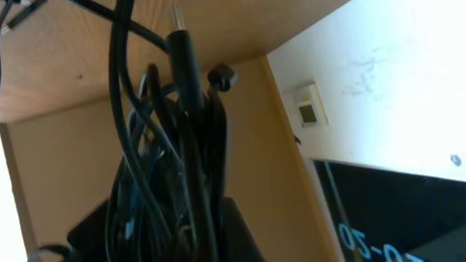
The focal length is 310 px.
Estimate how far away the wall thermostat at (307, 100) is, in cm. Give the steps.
Actual size ≈ 11.9 cm
Endpoints: (303, 86), (315, 125)
Size in the image = sqrt((315 - 303)^2 + (125 - 86)^2) = 41 px
Depth = focal length * actual size / size in the image = 310 * 11.9 / 41 = 90.0 cm
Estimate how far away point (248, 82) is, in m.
1.047
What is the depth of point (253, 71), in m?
1.056
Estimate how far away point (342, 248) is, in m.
1.028
